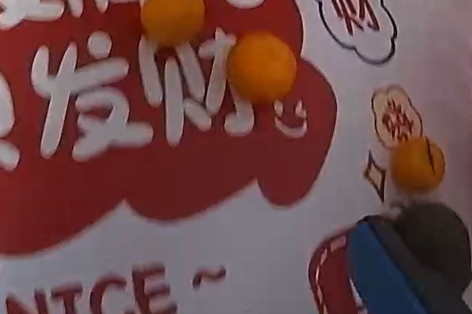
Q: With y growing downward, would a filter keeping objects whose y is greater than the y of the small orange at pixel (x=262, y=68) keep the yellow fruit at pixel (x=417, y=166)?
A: Yes.
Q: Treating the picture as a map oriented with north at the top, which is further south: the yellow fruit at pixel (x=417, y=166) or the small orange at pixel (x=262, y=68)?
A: The yellow fruit.
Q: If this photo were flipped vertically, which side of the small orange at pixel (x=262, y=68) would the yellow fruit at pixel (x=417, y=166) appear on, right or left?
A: Right.
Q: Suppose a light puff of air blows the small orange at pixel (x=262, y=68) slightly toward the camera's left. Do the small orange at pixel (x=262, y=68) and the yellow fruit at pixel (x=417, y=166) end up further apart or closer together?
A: Further apart.
